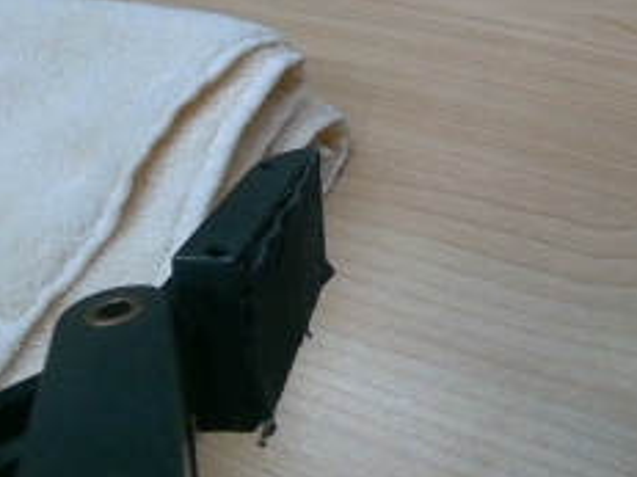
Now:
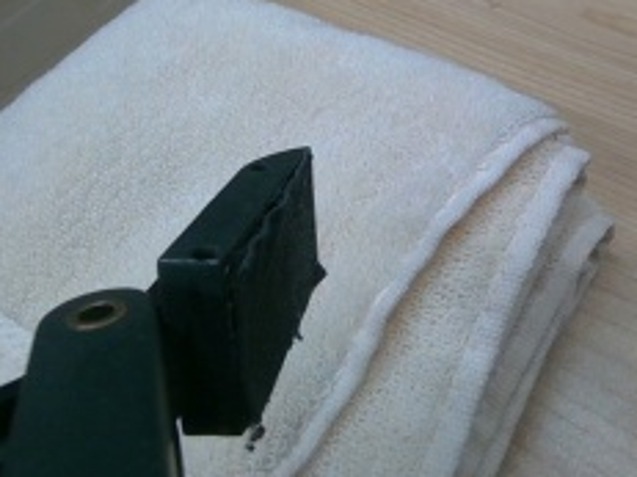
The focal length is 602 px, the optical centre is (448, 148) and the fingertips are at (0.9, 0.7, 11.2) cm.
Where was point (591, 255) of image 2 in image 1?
[321, 139]
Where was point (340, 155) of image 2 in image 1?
[106, 82]
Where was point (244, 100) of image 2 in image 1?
[28, 58]
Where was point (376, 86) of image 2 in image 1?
[136, 31]
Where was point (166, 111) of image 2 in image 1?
out of view
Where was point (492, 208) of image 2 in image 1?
[219, 94]
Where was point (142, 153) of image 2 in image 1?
out of view
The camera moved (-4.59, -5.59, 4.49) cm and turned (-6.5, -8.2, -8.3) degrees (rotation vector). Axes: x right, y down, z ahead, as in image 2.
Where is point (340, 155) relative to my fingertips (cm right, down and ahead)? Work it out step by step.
Same point in image 1: (106, 82)
Lens distortion: small
With the camera's turn undone = (106, 82) rotated by (6.5, 8.2, 8.3) degrees = (223, -22)
Disparity in y = -22 − 155 = -177 px
Pixels from centre = -22 − 148 = -170 px
Depth = (focal length × move down − pixels from centre × move ahead) ÷ disparity = (602 × (-5.59) − (-170) × 4.49) ÷ (-177) = (-3365.18 − (-763.3)) ÷ (-177) = -2601.88 ÷ (-177) = 14.7 cm
Right of the camera = (x − centre x) × depth ÷ focal length = (340 − 448) × 14.7 ÷ 602 = -2.6 cm
Down from the camera = (y − centre y) × depth ÷ focal length = (155 − 148) × 14.7 ÷ 602 = 0.2 cm
From the fingertips = (right, down, depth) − fingertips = (-2.6, 0.2, 14.7) − (0.9, 0.7, 11.2) = (-3.5, -0.5, 3.5) cm
Would closing now pinch that exact spot? no
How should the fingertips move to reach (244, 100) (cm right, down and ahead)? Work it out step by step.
Same point in image 1: (28, 58)
Lens distortion: small
With the camera's turn undone = (28, 58) rotated by (6.5, 8.2, 8.3) degrees = (156, -54)
Disparity in y = -54 − 100 = -154 px
Pixels from centre = -54 − 148 = -202 px
Depth = (focal length × move down − pixels from centre × move ahead) ÷ disparity = (602 × (-5.59) − (-202) × 4.49) ÷ (-154) = (-3365.18 − (-906.98)) ÷ (-154) = -2458.2 ÷ (-154) = 16.0 cm
Right of the camera = (x − centre x) × depth ÷ focal length = (244 − 448) × 16.0 ÷ 602 = -5.4 cm
Down from the camera = (y − centre y) × depth ÷ focal length = (100 − 148) × 16.0 ÷ 602 = -1.3 cm
From the fingertips = (right, down, depth) − fingertips = (-5.4, -1.3, 16.0) − (0.9, 0.7, 11.2) = (-6.3, -2.0, 4.8) cm
Would closing now pinch that exact spot? no
